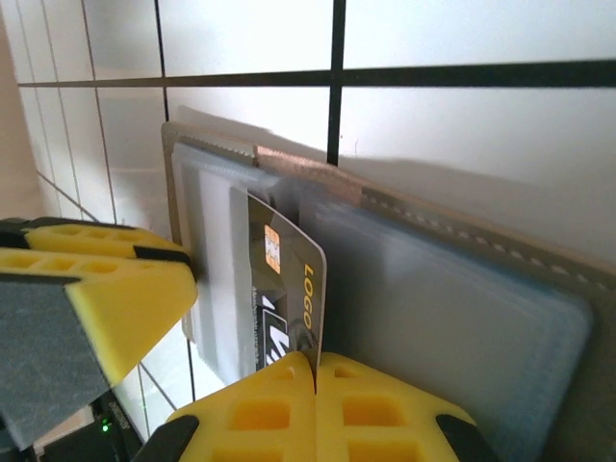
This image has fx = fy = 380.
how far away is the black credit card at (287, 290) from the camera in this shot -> 10.1 cm or so.
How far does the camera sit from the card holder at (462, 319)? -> 7.0 cm, roughly.
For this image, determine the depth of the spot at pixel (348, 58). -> That's 8.7 cm.
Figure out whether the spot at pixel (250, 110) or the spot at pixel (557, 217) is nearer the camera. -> Should be the spot at pixel (557, 217).
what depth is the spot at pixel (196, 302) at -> Roughly 16.1 cm from the viewpoint.
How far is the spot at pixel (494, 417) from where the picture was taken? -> Roughly 6.9 cm.
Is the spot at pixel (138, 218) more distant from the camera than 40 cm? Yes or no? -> No
